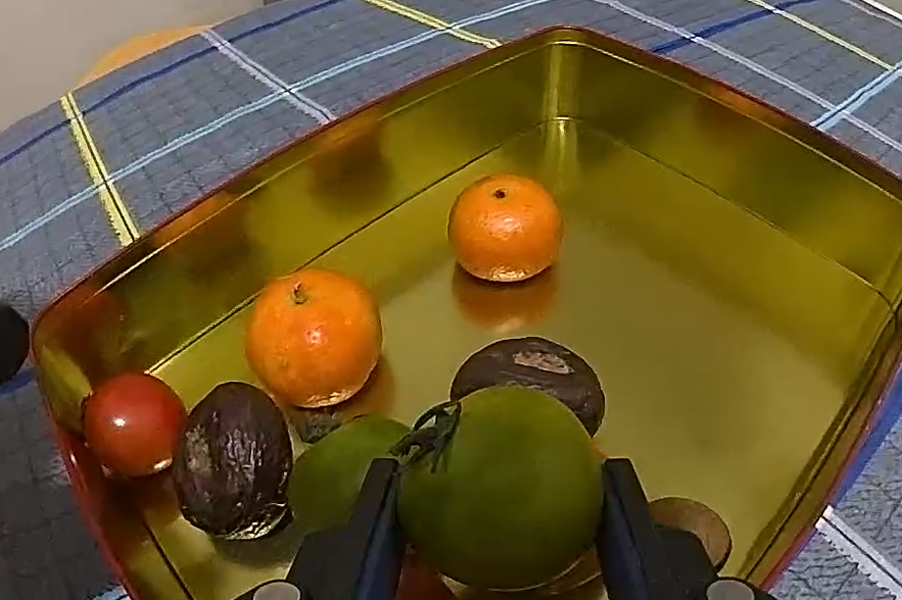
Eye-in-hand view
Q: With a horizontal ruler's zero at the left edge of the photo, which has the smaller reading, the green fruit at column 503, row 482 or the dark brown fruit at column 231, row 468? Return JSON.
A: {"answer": "the dark brown fruit"}
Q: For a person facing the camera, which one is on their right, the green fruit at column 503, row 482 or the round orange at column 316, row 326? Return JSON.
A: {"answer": "the round orange"}
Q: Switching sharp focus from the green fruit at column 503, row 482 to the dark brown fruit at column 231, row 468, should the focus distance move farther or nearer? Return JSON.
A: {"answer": "farther"}
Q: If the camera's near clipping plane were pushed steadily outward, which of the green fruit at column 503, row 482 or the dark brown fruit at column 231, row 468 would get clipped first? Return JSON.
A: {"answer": "the green fruit"}
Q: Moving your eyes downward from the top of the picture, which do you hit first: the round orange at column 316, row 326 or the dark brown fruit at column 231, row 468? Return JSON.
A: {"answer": "the round orange"}
